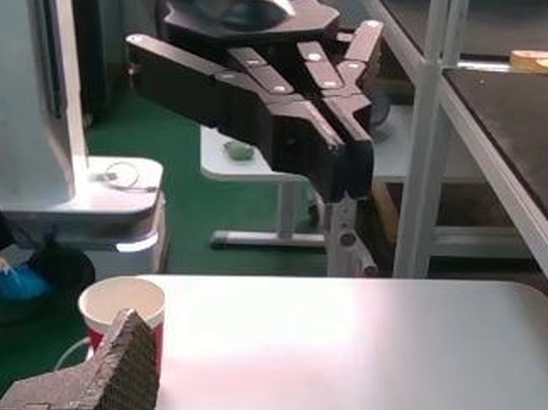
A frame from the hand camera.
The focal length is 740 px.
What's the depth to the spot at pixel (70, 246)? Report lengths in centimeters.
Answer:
210.8
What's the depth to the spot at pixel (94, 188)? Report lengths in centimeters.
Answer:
217.0
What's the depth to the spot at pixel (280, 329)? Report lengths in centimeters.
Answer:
81.9
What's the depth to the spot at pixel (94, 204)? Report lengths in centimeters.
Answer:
210.0
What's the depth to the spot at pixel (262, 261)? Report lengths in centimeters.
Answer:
234.6
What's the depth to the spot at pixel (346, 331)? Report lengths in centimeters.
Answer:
81.5
